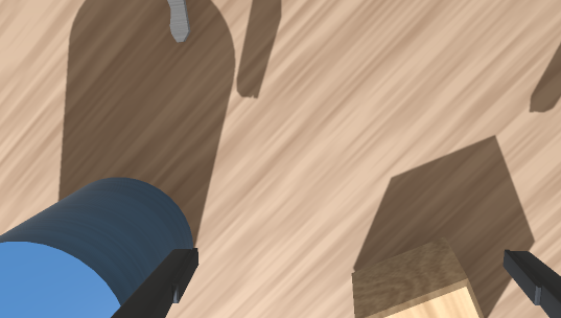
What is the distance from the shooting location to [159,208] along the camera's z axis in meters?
0.186

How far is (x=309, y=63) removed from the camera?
183 millimetres

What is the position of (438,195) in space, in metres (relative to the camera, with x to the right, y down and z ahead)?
(0.057, 0.013, 0.189)

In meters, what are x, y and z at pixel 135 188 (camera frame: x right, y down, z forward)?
(-0.050, 0.010, 0.190)

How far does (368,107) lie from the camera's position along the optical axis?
184 millimetres

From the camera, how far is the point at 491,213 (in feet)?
0.617

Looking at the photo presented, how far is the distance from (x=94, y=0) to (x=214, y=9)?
0.134ft

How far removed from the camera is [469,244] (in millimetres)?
191

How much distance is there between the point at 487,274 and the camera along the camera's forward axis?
193 millimetres

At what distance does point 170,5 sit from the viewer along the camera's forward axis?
0.592 feet

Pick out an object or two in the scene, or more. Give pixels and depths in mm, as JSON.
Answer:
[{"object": "cylinder", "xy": [49, 288], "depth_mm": 140}]

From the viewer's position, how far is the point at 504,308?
195 mm
